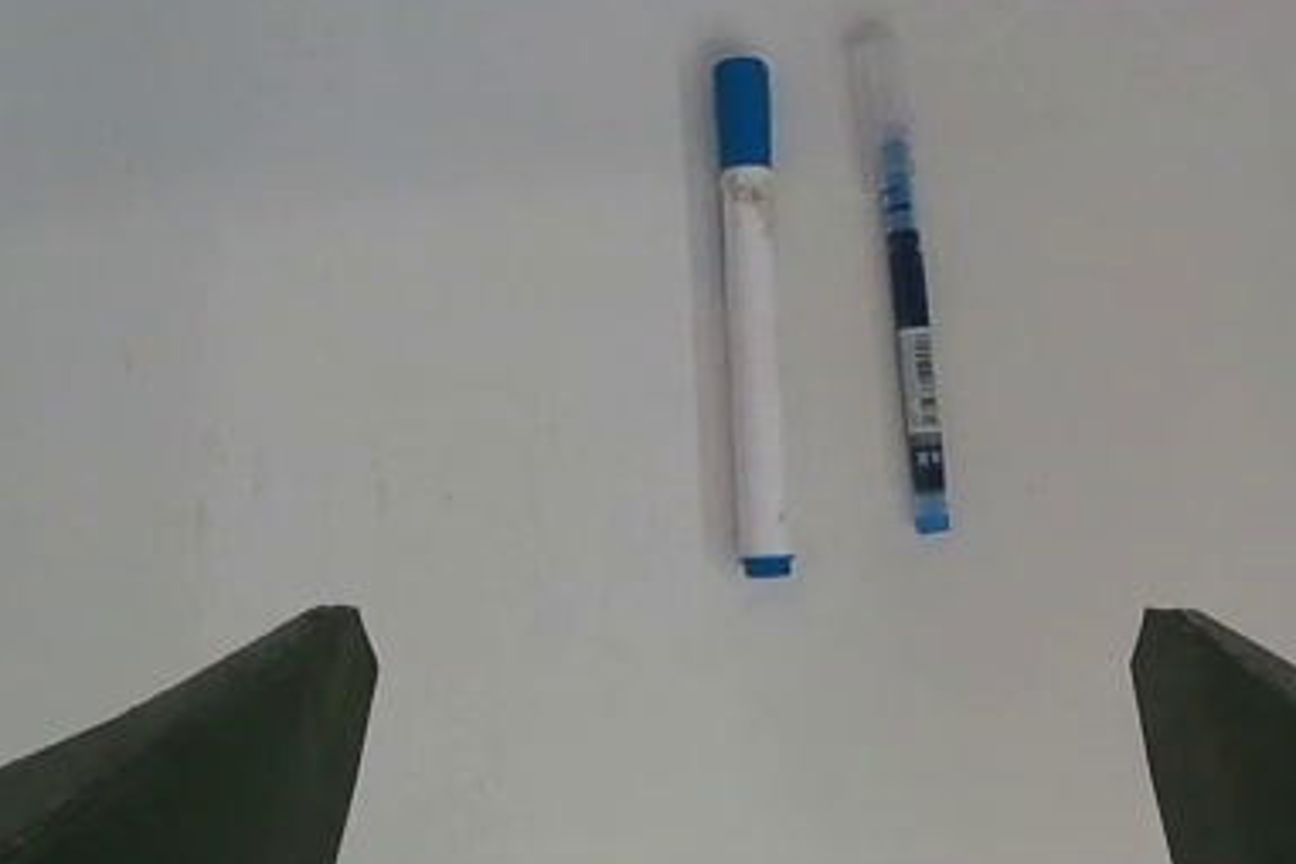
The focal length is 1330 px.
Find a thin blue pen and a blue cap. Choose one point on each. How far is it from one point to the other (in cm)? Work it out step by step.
Thin blue pen: pixel (875, 56), depth ≈ 38.4 cm
Blue cap: pixel (739, 79), depth ≈ 36.8 cm
Difference across the image ≈ 4.1 cm
Depth difference = 38.4 - 36.8 = 1.6 cm
Straight-line distance = √(difference across the image² + depth difference²) = √(4.1² + 1.6²) = 4.4 cm
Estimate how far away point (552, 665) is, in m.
0.364
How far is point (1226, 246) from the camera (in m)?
0.390
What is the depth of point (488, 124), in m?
0.372
